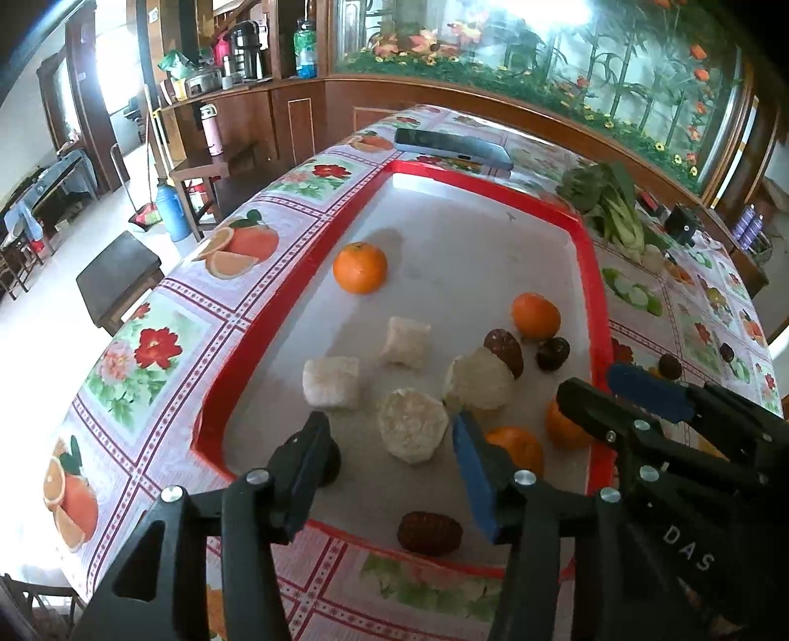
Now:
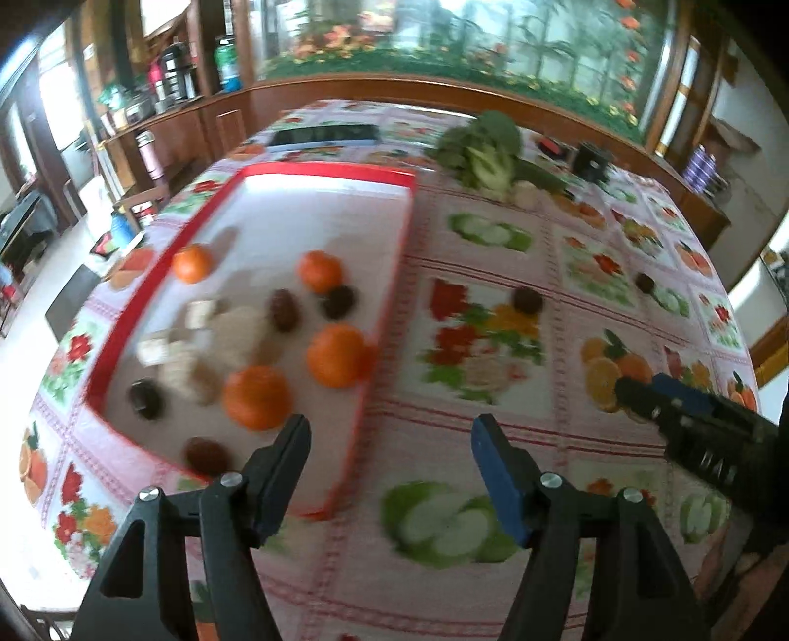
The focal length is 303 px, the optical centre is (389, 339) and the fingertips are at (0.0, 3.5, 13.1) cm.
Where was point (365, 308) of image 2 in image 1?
[569, 362]
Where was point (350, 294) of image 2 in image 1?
[568, 346]
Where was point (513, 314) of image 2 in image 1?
[661, 378]
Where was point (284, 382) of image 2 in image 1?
[539, 444]
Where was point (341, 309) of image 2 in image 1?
[559, 361]
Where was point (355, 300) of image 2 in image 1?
[568, 353]
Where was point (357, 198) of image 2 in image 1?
[521, 230]
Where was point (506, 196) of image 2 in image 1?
[640, 257]
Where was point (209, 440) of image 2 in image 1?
[443, 516]
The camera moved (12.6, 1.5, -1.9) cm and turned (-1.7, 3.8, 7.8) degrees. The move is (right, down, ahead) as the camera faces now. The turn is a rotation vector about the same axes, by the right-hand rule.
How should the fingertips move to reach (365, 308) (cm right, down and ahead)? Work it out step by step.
Same point in image 1: (569, 362)
Lens distortion: too large to triangulate
Depth by eye ~ 20.7 cm
Right of the camera = (x - centre x) * depth / focal length = (365 - 389) * 20.7 / 303 = -1.6 cm
Down from the camera = (y - centre y) * depth / focal length = (308 - 339) * 20.7 / 303 = -2.1 cm
Offset = (right, down, depth) - fingertips = (-1.6, -2.1, 20.7) - (0.0, 3.5, 13.1) = (-1.6, -5.6, 7.6) cm
Between the fingers? no
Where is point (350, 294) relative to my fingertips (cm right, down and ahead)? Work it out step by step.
Same point in image 1: (568, 346)
Lens distortion: too large to triangulate
Depth by eye ~ 19.7 cm
Right of the camera = (x - centre x) * depth / focal length = (350 - 389) * 19.7 / 303 = -2.5 cm
Down from the camera = (y - centre y) * depth / focal length = (294 - 339) * 19.7 / 303 = -2.9 cm
Offset = (right, down, depth) - fingertips = (-2.5, -2.9, 19.7) - (0.0, 3.5, 13.1) = (-2.5, -6.4, 6.6) cm
Between the fingers? no
